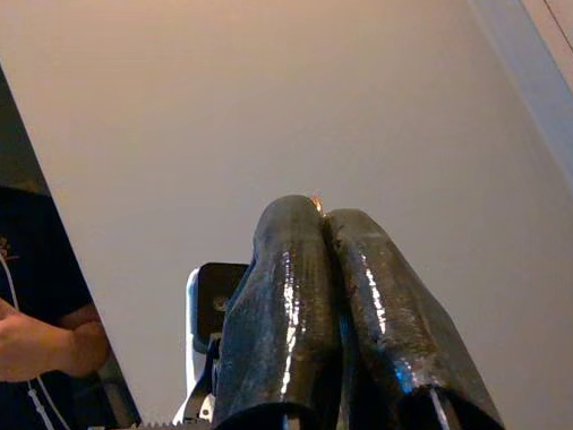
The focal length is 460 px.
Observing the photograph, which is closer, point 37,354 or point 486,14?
point 37,354

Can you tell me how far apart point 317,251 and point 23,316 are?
776mm

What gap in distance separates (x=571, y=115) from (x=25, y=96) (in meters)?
0.960

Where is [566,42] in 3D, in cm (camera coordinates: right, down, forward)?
(51.9, -32.0, 83.1)

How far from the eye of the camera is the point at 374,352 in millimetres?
61

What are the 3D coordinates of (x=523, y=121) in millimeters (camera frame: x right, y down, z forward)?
(462, -182, 880)

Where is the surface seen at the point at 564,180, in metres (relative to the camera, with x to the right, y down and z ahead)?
(0.534, -0.067, 0.871)

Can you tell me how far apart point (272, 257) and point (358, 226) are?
0.017 metres

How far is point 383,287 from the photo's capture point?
66mm

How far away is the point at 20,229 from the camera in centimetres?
85.8

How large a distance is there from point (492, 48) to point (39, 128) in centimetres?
86.3

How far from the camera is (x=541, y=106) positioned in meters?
0.876

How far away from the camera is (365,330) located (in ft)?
0.205

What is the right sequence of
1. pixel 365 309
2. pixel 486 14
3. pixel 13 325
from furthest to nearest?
pixel 486 14 > pixel 13 325 > pixel 365 309

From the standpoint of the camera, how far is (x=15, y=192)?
89.7 cm

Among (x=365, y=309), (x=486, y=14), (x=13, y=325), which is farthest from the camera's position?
(x=486, y=14)

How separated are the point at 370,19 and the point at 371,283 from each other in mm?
885

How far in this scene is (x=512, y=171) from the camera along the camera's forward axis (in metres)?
0.849

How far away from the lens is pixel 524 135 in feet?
2.870

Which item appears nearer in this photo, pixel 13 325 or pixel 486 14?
pixel 13 325

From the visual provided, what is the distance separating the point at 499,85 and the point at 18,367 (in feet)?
3.191

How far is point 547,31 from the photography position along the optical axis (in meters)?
0.844
